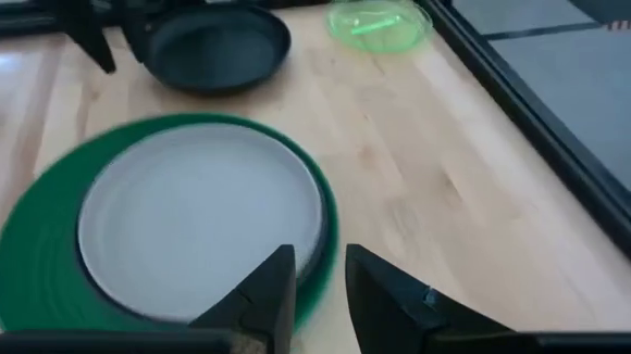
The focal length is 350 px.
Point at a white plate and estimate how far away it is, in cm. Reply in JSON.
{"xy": [203, 197], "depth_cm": 30.2}
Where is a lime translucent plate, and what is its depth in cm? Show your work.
Pixel: (383, 26)
Edge pixels: (329, 26), (431, 26)
Size in the image = 431 - 329 = 102 px
Real size ≈ 15.3 cm
Distance from the camera = focal length · real size / size in the image = 350 · 15.3 / 102 = 52.5 cm
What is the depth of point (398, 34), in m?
0.508
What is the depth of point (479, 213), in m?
0.337
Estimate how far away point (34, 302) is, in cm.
23.8
